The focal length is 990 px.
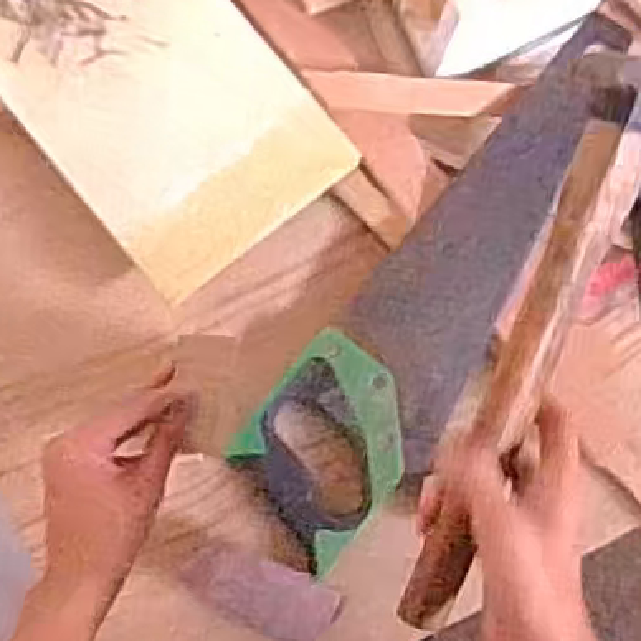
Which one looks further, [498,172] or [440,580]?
[498,172]

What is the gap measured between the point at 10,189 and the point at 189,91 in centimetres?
14.8

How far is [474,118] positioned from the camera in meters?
0.75

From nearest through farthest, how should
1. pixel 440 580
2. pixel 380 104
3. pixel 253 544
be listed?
pixel 440 580 < pixel 253 544 < pixel 380 104

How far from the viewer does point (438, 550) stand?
526 millimetres

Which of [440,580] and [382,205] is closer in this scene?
[440,580]

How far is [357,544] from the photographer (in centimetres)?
69.1

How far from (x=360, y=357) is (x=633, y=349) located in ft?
0.66

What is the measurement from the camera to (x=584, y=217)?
48.9 cm

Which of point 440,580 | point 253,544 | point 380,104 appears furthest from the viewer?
point 380,104

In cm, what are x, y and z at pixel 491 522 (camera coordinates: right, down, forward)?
(8.2, 9.7, 47.2)

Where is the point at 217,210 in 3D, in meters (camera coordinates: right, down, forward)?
(-0.072, -0.076, 0.701)

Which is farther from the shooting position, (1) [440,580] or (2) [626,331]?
(2) [626,331]

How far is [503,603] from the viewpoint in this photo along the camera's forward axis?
462 millimetres

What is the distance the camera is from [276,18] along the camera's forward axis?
2.510 ft

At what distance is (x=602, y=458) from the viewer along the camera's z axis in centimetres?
71.8

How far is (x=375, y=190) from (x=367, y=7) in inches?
5.38

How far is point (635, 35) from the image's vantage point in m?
0.73

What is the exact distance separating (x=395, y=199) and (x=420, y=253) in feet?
0.15

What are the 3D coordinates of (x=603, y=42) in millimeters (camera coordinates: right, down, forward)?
(202, -197, 738)

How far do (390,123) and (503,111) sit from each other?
82mm

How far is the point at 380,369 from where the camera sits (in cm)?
70.9

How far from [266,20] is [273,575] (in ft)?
1.34
